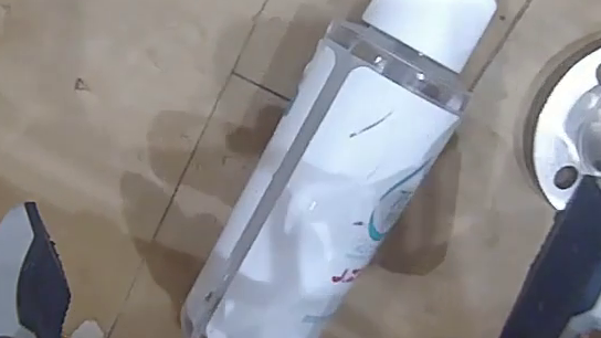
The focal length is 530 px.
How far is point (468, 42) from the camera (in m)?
0.120
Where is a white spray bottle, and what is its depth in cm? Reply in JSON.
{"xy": [379, 102], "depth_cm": 11.6}
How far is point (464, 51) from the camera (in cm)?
12.1
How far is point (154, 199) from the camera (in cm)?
16.4
